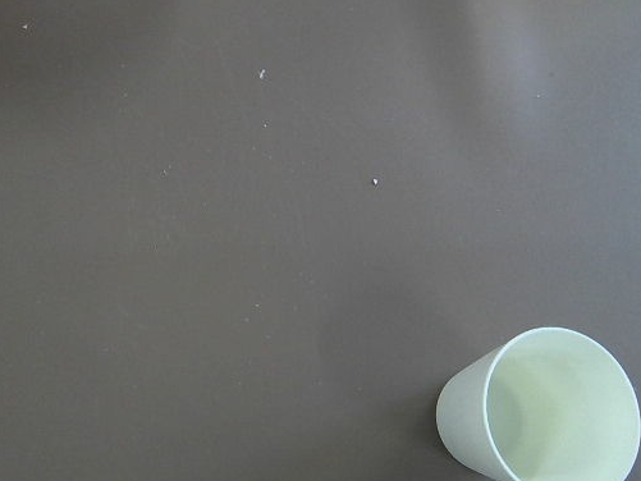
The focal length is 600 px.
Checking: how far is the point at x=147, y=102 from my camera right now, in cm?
I'd estimate 36.4 centimetres.

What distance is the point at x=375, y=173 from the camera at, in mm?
It's about 379 millimetres away.

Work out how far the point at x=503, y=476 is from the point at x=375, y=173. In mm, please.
My estimate is 193 millimetres.

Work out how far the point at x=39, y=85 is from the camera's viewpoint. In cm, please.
It's roughly 35.5 centimetres from the lens.

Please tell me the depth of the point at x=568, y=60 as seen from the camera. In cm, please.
I'd say 43.6 centimetres.

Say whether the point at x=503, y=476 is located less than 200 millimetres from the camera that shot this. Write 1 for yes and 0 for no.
0

